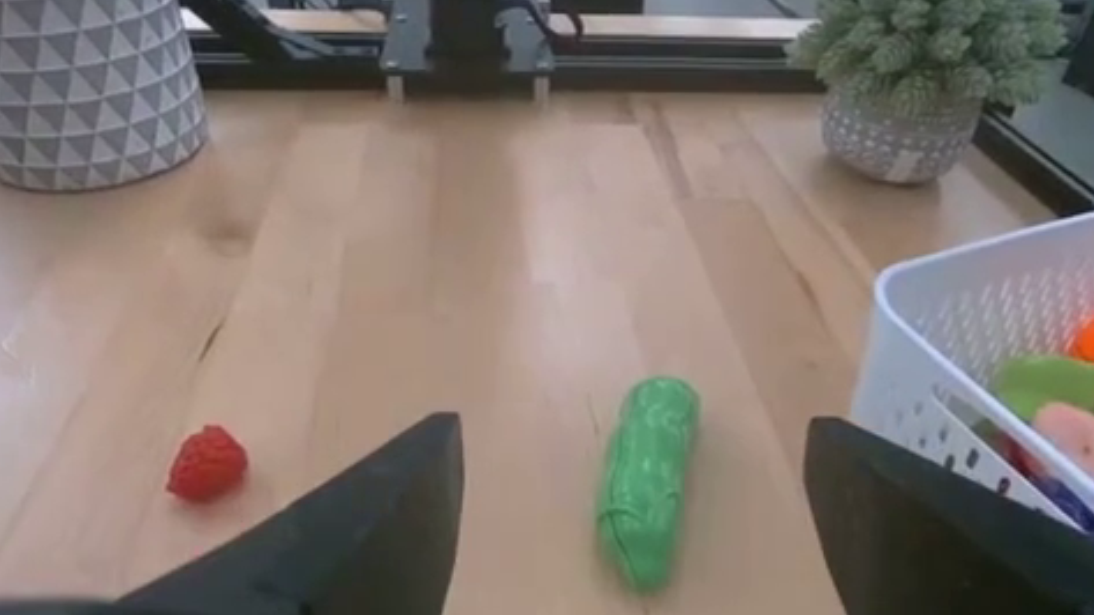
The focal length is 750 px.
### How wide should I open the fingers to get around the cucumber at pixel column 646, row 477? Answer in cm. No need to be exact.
About 3 centimeters, judging by the image.

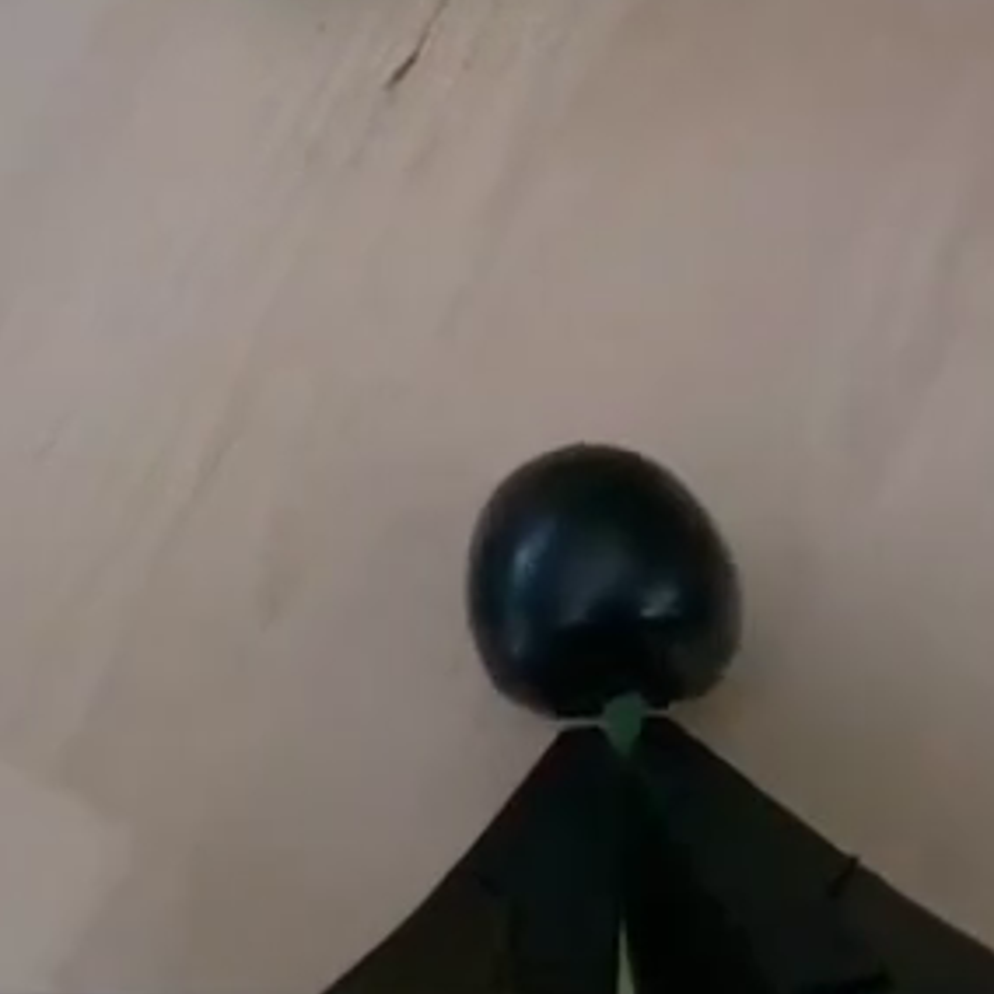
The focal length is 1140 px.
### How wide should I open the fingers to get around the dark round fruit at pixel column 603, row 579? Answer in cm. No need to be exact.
About 2 centimeters, judging by the image.

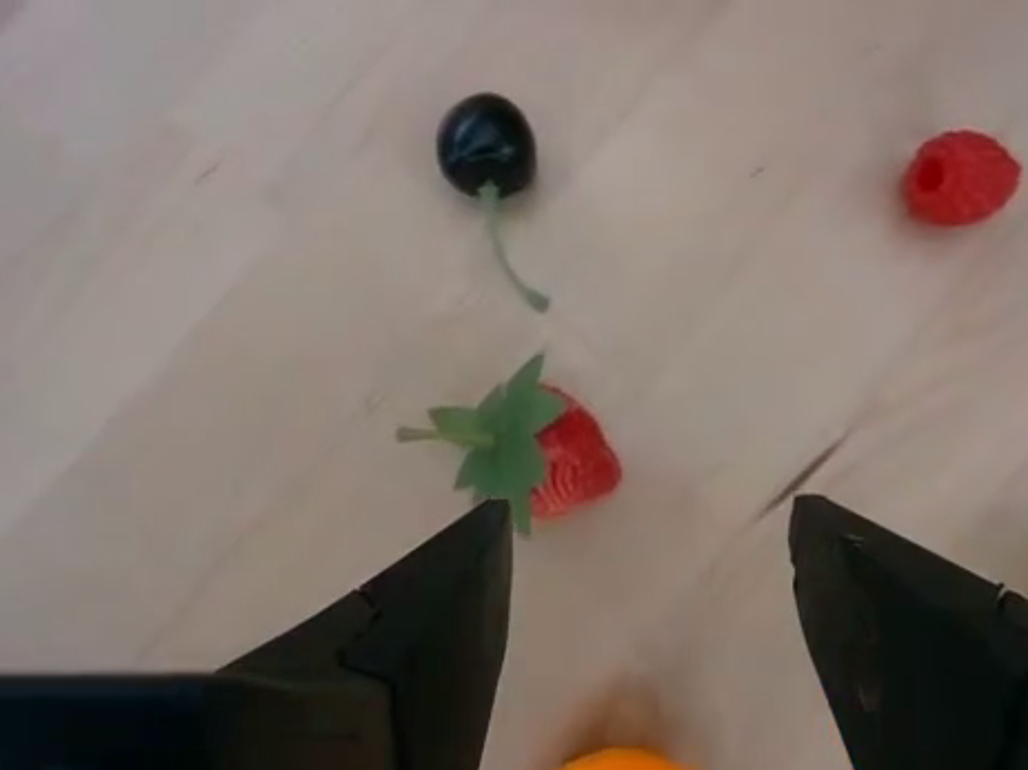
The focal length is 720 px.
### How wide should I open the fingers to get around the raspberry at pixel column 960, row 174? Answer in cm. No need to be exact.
About 3 centimeters, judging by the image.

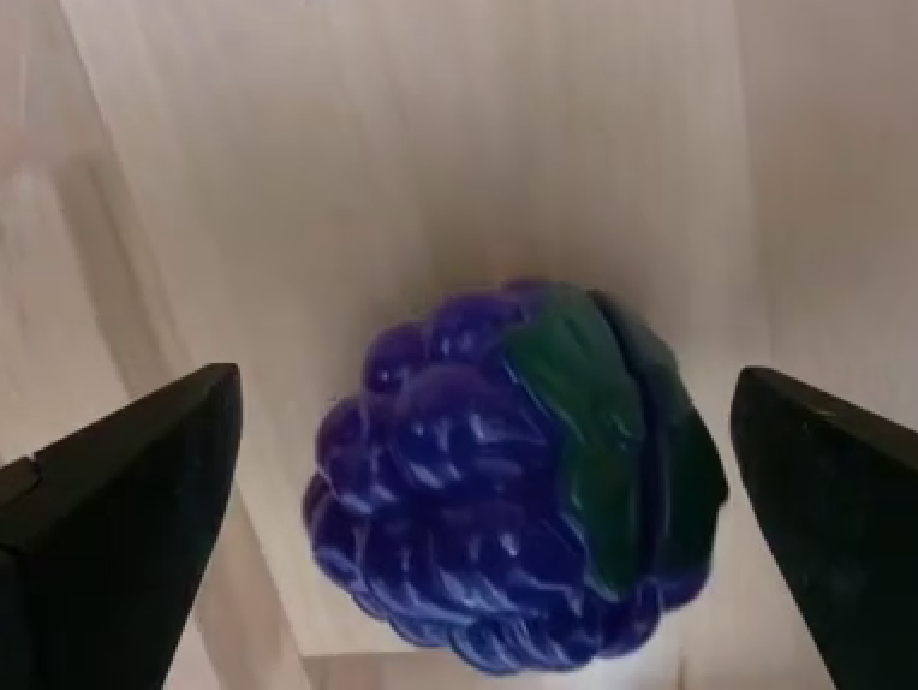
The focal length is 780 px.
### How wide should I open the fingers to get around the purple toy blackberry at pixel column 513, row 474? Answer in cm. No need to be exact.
About 5 centimeters, judging by the image.

